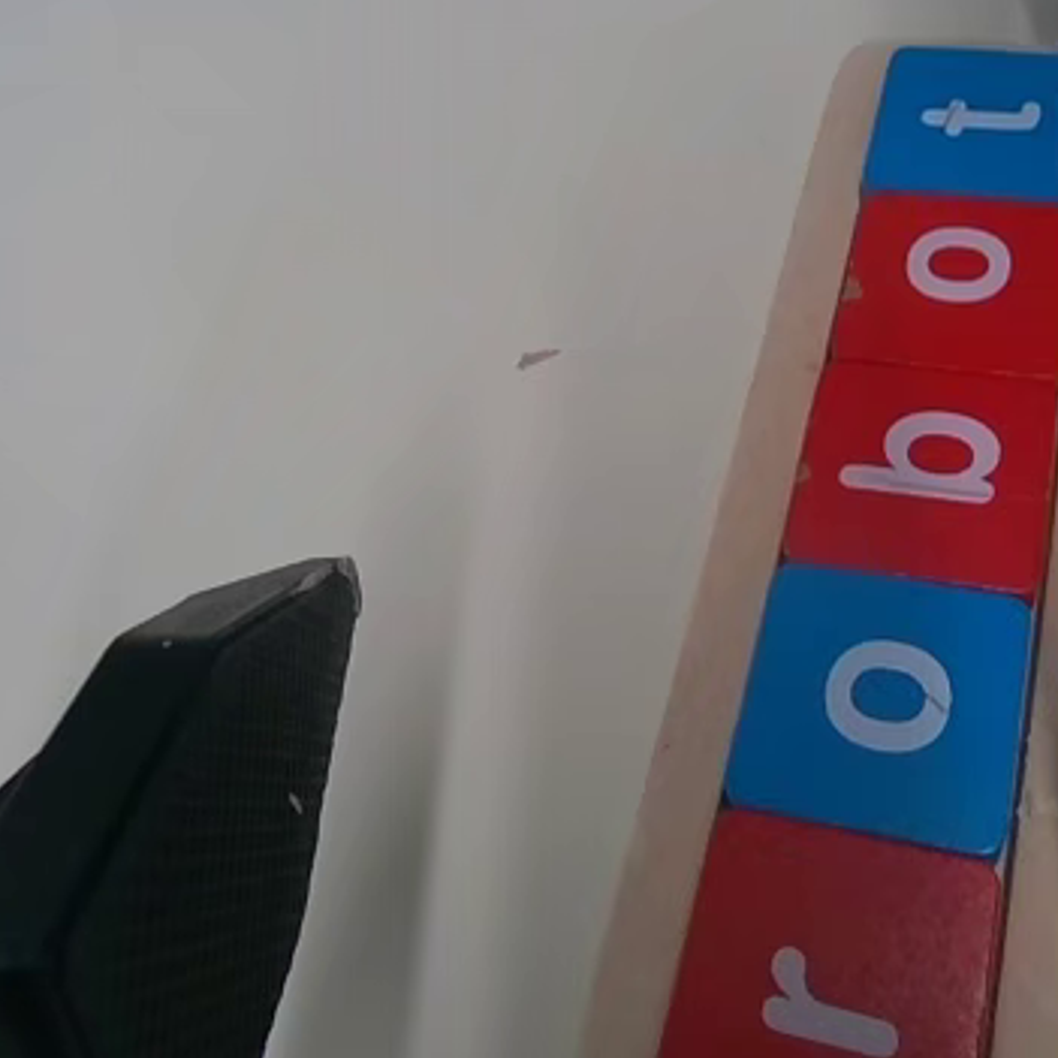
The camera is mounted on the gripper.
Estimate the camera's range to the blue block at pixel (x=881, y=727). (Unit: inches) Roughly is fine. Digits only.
5
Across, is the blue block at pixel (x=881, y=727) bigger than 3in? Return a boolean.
false
